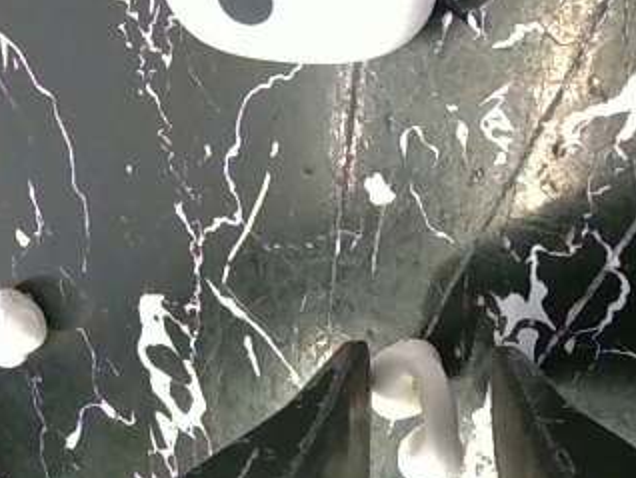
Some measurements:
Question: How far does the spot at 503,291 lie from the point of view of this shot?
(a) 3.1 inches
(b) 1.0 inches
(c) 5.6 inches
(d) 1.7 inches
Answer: (c)

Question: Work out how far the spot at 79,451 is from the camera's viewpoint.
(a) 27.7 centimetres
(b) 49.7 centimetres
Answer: (a)

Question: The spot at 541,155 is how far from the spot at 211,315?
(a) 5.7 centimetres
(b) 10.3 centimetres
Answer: (b)

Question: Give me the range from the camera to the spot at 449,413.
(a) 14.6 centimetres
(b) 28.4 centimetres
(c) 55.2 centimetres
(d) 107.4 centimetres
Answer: (a)

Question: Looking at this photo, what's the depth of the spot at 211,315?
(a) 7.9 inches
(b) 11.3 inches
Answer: (a)

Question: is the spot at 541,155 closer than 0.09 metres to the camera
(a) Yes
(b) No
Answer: (b)

